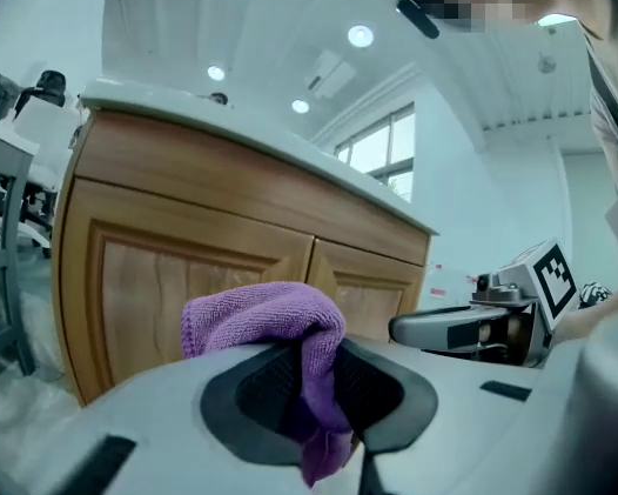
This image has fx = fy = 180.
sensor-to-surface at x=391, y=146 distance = 386.1 centimetres
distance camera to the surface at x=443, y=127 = 239.5 centimetres
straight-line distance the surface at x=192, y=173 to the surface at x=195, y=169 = 0.5 centimetres
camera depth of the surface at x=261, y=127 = 15.4 centimetres
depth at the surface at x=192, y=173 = 14.2 centimetres
